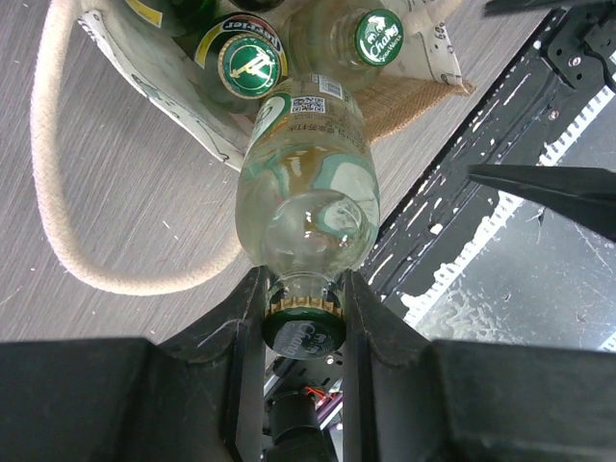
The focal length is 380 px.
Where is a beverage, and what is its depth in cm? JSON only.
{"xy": [306, 209], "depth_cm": 13.8}
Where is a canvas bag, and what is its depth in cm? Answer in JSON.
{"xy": [422, 76], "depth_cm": 24.9}
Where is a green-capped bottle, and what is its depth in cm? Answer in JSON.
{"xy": [178, 18], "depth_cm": 23.1}
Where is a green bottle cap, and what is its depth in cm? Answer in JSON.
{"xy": [379, 33], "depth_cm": 18.9}
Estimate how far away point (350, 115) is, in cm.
18.7
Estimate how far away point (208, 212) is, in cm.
38.6
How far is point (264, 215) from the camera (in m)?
0.143
